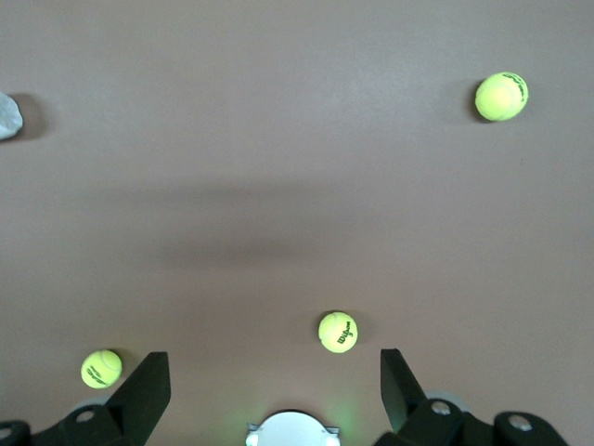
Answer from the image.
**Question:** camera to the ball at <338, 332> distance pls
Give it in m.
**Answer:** 0.603 metres

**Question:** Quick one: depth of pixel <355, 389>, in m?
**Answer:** 0.699 metres

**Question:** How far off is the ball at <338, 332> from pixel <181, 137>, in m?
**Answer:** 0.418 metres

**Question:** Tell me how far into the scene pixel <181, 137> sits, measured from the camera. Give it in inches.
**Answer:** 23.4 inches

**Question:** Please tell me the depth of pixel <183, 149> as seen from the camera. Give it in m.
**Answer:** 0.600 metres

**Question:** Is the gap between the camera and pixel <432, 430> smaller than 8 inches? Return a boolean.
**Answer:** True

